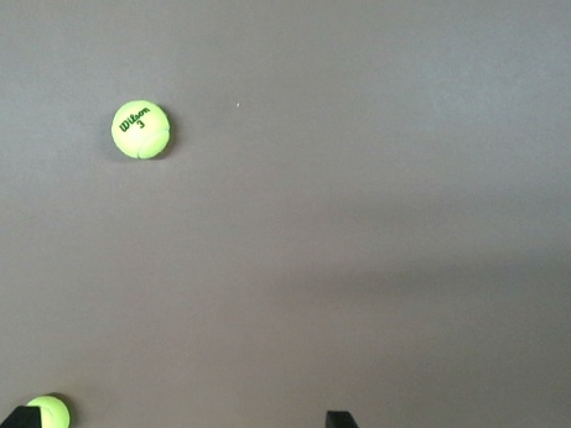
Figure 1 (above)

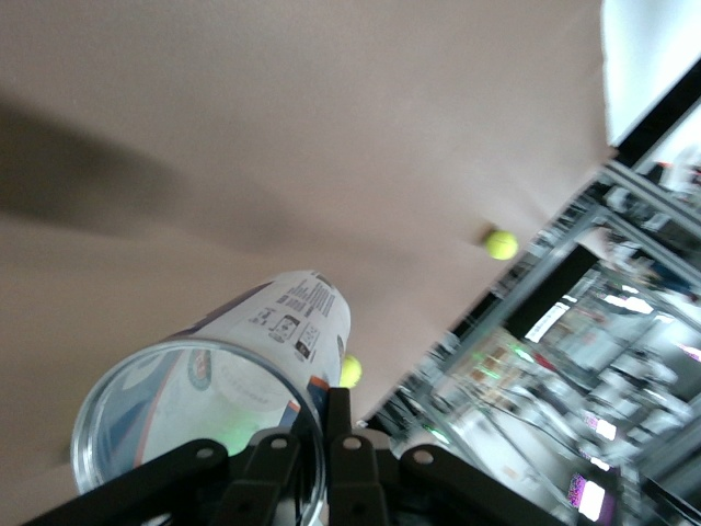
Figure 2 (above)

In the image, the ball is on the right.
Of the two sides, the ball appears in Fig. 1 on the left.
